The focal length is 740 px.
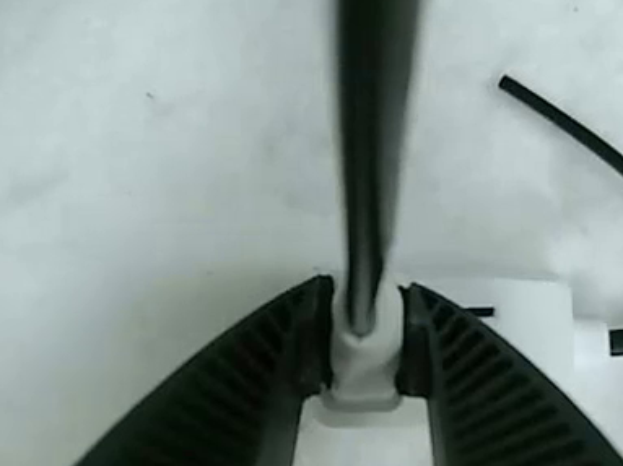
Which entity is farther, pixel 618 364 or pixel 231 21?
pixel 231 21

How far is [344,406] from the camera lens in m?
0.131

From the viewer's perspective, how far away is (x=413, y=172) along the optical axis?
0.537ft

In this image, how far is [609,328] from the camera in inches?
5.94

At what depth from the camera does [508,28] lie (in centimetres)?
16.9

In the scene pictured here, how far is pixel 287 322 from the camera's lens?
0.123 m

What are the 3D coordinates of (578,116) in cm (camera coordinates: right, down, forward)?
(6.0, -2.6, 16.2)

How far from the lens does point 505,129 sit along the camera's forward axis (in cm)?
16.3

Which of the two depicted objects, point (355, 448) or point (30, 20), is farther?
point (30, 20)

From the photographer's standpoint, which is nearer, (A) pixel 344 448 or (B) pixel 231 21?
(A) pixel 344 448

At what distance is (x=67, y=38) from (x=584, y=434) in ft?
0.485

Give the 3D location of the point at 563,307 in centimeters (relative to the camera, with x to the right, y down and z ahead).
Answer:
(5.1, 1.5, 14.6)

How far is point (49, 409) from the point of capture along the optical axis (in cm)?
16.3

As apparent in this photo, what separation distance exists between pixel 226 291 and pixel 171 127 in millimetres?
41

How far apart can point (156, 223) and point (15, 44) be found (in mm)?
58

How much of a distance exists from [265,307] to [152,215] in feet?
0.178

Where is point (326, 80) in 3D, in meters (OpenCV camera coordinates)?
(0.003, -0.036, 0.171)

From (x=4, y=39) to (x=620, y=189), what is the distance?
0.148 metres

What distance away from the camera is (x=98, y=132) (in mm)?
175

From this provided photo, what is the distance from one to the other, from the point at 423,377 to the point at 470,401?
0.018 metres

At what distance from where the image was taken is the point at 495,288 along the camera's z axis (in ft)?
0.485
